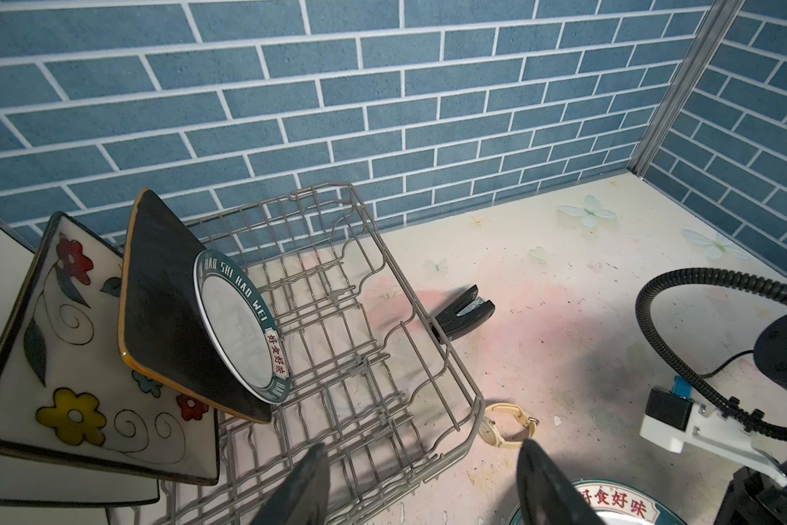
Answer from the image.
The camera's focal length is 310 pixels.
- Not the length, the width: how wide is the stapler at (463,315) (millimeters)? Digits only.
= 49
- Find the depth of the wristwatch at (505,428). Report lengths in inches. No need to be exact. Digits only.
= 15
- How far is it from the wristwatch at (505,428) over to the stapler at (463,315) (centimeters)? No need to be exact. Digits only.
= 14
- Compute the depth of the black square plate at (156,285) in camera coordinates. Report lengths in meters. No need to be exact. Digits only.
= 0.28
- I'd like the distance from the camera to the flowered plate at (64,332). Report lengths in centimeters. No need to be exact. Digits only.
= 24
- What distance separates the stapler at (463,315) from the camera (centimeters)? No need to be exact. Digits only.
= 45
